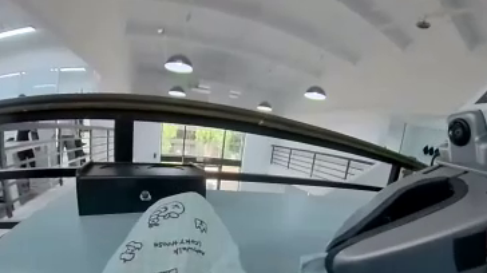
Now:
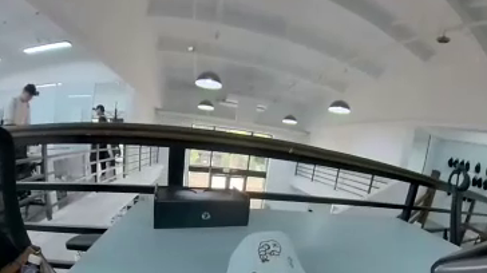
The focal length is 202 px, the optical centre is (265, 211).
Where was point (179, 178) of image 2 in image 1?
[127, 156]
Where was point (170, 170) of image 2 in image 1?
[116, 148]
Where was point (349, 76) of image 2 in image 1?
[326, 63]
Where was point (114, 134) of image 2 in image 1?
[54, 107]
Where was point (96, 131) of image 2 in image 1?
[35, 106]
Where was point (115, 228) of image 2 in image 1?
[36, 217]
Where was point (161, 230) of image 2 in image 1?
[89, 217]
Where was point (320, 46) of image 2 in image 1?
[296, 30]
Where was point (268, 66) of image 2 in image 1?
[242, 50]
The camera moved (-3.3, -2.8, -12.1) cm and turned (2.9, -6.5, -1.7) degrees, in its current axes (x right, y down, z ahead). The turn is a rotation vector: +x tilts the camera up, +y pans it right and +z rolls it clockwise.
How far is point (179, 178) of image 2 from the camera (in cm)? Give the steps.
Match in image 1: (127, 156)
Lens distortion: too large to triangulate
Depth by eye ≈ 72.6 cm
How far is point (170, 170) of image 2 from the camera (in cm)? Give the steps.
Match in image 1: (116, 148)
Lens distortion: too large to triangulate
Depth by eye ≈ 70.2 cm
